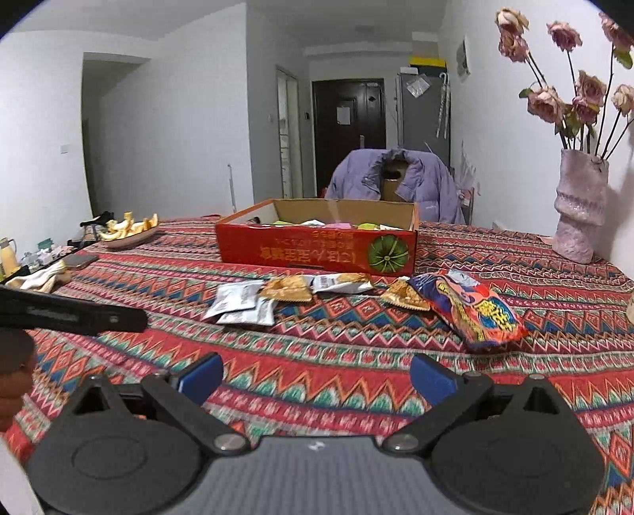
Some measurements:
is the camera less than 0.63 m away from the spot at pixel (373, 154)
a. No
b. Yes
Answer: a
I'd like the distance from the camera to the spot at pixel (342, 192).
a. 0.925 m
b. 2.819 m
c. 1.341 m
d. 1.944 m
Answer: c
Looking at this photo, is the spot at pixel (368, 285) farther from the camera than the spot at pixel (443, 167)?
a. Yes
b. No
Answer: b
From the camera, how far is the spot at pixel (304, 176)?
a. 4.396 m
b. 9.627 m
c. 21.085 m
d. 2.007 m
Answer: a
